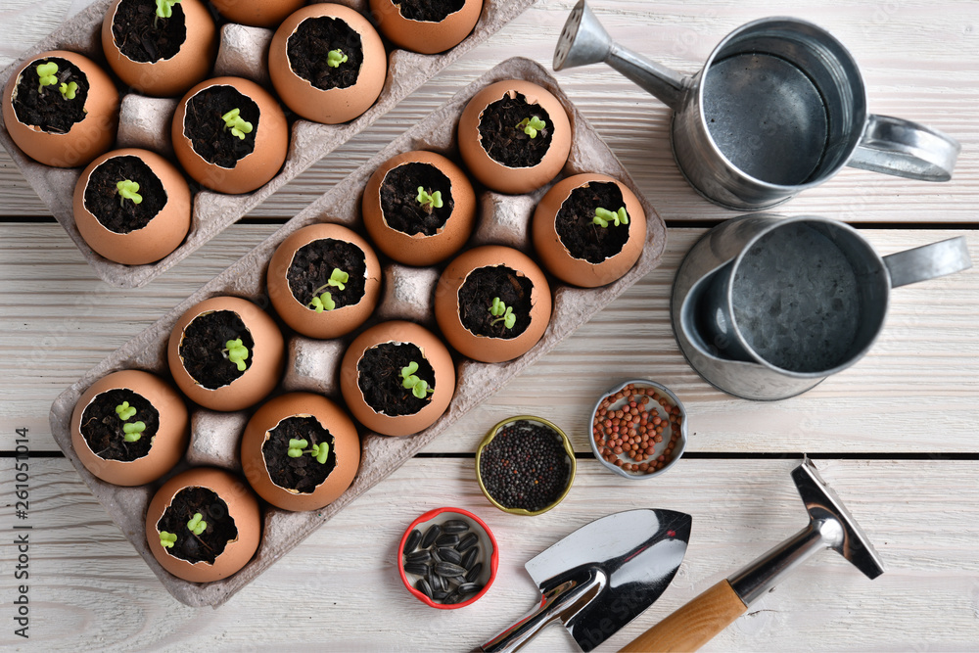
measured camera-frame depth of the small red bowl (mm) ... 365
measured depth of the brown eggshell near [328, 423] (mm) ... 302
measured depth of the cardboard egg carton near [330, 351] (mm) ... 316
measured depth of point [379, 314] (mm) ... 320
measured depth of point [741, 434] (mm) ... 371
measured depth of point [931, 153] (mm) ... 290
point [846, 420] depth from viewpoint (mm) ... 373
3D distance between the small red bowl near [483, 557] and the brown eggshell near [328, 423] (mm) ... 106
